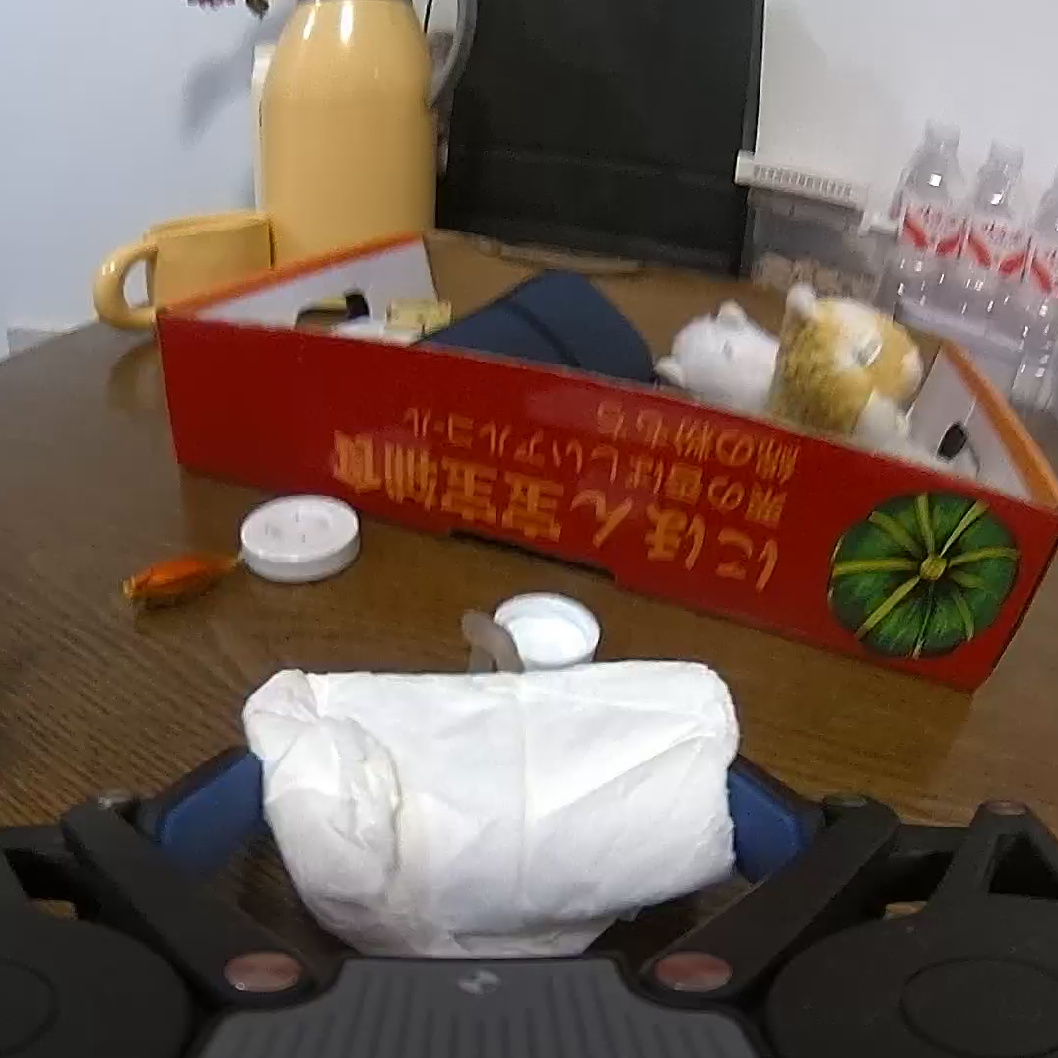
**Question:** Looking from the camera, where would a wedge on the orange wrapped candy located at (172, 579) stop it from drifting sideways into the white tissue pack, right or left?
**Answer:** right

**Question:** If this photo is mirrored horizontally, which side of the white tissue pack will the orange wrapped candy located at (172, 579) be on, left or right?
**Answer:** right

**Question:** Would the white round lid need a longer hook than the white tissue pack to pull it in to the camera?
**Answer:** yes

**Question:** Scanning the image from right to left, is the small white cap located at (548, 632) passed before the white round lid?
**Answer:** yes

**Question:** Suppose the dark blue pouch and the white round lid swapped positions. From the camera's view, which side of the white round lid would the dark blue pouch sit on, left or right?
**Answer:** left

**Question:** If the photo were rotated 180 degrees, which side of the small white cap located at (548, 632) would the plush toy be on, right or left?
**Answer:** left

